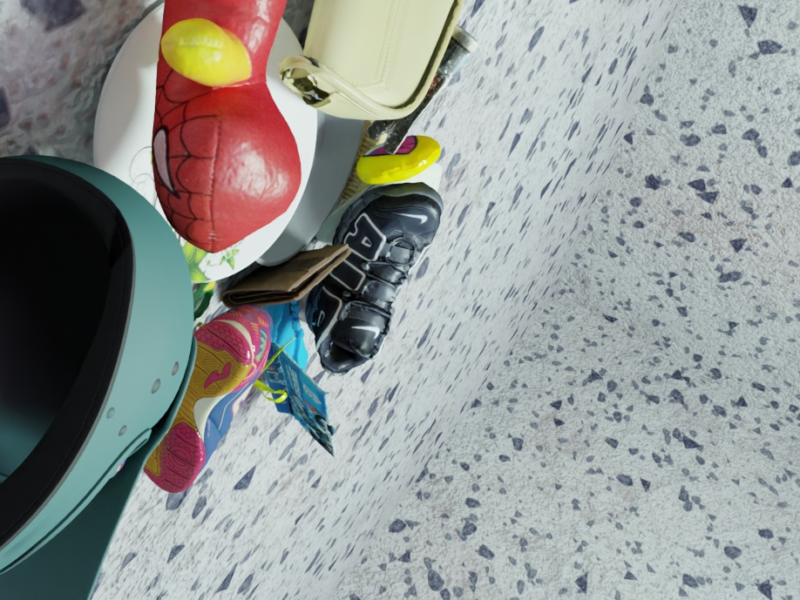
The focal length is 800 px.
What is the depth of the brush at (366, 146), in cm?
93.2
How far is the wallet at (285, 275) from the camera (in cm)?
84.7
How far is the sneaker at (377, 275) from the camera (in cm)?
88.4
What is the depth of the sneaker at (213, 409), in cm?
84.2
